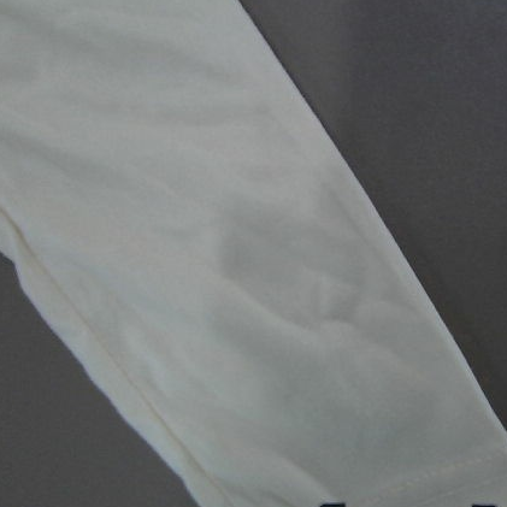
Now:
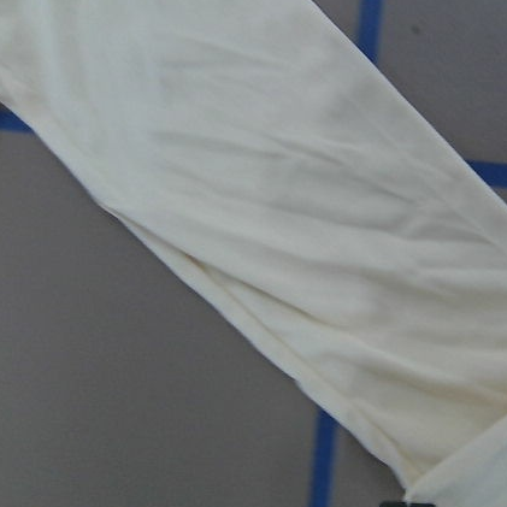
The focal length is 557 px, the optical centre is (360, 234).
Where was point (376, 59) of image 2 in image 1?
out of view
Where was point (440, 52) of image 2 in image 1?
out of view
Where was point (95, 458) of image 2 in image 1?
out of view
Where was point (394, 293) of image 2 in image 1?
[48, 46]
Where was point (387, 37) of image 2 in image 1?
out of view
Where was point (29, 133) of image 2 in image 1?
out of view
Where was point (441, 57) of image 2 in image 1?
out of view
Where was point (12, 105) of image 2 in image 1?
out of view
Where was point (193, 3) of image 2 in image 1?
out of view
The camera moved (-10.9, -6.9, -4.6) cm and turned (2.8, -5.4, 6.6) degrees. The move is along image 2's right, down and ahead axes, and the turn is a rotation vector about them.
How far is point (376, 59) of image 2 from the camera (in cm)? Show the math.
Same point in image 1: out of view, so can't triangulate
Depth by eye ≈ 24.4 cm
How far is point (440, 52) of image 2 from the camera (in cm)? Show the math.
Same point in image 1: out of view, so can't triangulate
Depth by eye ≈ 23.9 cm
